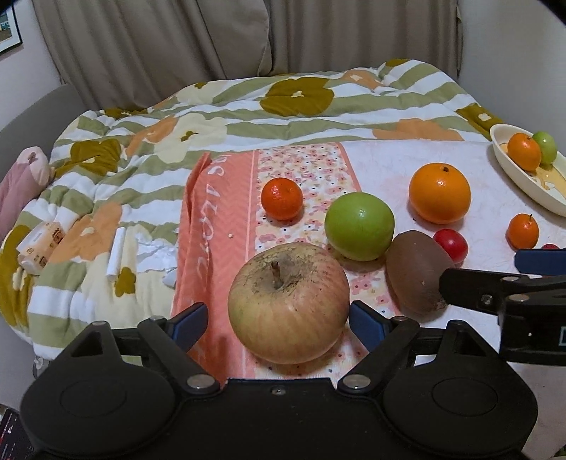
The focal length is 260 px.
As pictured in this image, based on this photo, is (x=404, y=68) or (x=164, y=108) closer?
(x=404, y=68)

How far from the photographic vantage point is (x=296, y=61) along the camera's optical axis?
1070 millimetres

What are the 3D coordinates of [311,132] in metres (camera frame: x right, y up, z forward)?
(0.091, 0.323, 0.701)

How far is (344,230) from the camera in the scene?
18.5cm

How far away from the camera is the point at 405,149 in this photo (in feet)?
0.990

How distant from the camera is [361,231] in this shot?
0.181 metres

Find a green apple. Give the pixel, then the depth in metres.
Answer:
(358, 226), 0.181 metres

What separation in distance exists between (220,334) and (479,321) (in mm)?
201

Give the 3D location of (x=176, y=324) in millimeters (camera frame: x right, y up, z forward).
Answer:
(-46, -35, 109)

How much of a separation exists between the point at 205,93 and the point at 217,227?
1.053 m

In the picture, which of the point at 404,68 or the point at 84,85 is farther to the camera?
the point at 84,85

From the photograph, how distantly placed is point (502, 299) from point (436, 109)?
0.871m

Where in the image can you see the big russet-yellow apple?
(288, 304)

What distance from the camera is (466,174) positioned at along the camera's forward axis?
25.8cm

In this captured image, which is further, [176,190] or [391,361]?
[176,190]

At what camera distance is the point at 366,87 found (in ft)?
2.482

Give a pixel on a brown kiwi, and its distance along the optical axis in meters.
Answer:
[415, 272], 0.159 meters

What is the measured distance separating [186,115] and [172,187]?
15.29 inches

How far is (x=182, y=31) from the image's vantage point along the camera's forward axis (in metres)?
0.862

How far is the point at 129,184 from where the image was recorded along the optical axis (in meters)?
0.690

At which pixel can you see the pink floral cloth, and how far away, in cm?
(219,226), 25.4 cm
